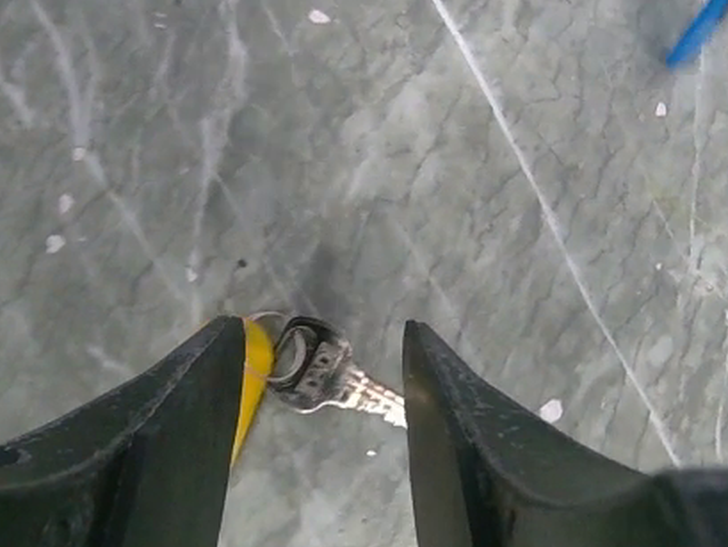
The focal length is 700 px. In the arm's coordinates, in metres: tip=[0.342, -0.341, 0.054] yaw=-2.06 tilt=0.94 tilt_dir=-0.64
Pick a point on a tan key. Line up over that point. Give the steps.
Tan key: at (299, 362)
Spot straight below the gripper: (327, 328)
Gap right in the image: about -0.007 m
Gap up in the image: about -0.010 m
Image right, in the arm's axes = (cos(yaw), sin(yaw)) = (cos(-2.06), sin(-2.06)) = (-0.470, -0.883)
Image up, in the arm's axes = (-sin(yaw), cos(yaw)) = (0.883, -0.470)
Move = gap right * image right + gap up * image up = -0.007 * (-0.470, -0.883) + (-0.010) * (0.883, -0.470) = (-0.006, 0.011) m
Goal = tip + move = (0.342, -0.341) + (-0.006, 0.011) = (0.336, -0.330) m
Length of the move = sqrt((-0.006)^2 + 0.011^2) = 0.013 m
Lined up before moving (within 0.02 m)? 0.013 < 0.02, so yes
